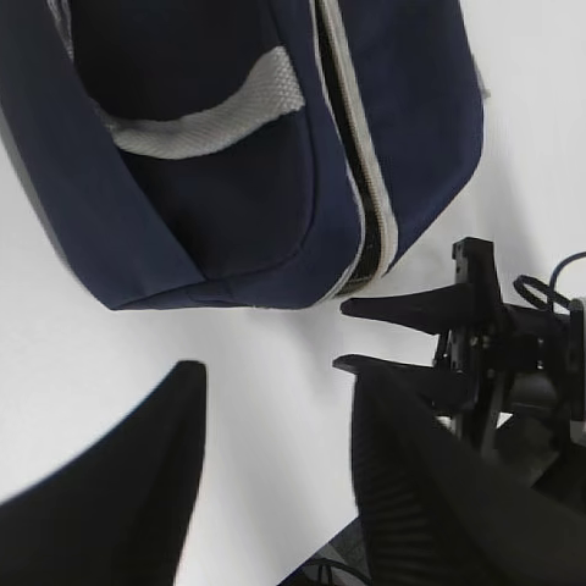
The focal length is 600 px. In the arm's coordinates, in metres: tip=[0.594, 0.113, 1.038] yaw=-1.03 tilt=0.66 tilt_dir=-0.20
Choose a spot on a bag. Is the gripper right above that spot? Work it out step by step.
Bag: pixel (225, 153)
Going straight down, the gripper lands at: (66, 362)
Gap right in the picture ≈ 0.017 m
Gap up in the picture ≈ 0.081 m
Picture right, in the arm's axes = (cos(yaw), sin(yaw)) = (cos(-1.03), sin(-1.03)) = (0.515, -0.857)
Picture up, in the arm's axes = (-sin(yaw), cos(yaw)) = (0.857, 0.515)
Move = gap right × picture right + gap up × picture up = 0.017 × (0.515, -0.857) + 0.081 × (0.857, 0.515) = (0.078, 0.027) m
Target = tip + move = (0.594, 0.113) + (0.078, 0.027) = (0.672, 0.140) m
Length of the move = √(0.078² + 0.027²) = 0.083 m
Lined up (within 0.02 m)? 0.083 ≥ 0.02, so no
